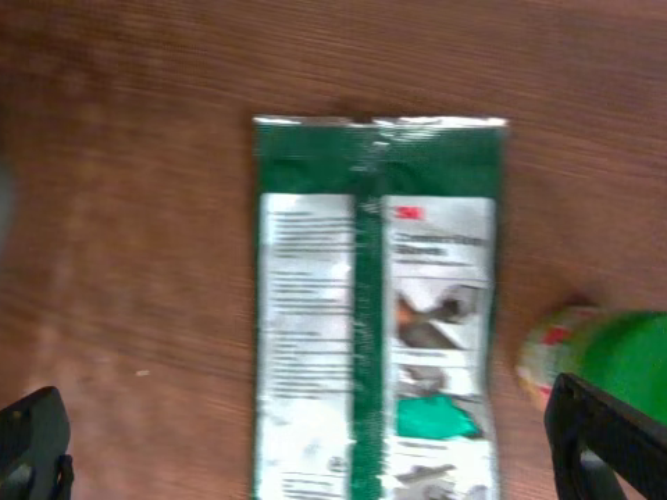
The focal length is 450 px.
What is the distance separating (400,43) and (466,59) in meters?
0.042

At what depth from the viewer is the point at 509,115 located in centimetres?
28.3

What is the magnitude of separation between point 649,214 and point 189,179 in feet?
0.904

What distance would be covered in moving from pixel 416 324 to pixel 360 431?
0.066m

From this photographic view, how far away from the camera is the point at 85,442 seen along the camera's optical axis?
0.258 meters

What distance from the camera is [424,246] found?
256mm

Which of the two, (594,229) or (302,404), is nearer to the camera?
(302,404)

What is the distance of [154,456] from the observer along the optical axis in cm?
25.8

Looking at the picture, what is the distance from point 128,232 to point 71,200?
4.4cm

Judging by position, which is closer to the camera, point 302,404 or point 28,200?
point 302,404

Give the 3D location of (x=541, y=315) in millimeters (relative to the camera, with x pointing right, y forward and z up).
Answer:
(120, 271, -38)

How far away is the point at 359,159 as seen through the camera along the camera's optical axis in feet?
0.868

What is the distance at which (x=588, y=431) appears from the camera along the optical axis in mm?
82

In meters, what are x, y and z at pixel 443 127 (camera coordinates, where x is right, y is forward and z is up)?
(0.063, 0.265, 0.071)

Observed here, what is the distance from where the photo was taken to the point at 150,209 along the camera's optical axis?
0.274 meters

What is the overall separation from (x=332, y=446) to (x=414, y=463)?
0.145 feet

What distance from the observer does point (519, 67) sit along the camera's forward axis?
0.287m

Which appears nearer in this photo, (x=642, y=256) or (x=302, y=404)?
(x=302, y=404)

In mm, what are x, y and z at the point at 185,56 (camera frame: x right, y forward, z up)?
(-96, 286, 126)

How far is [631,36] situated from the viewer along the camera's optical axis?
290mm

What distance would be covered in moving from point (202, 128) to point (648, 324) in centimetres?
25.1
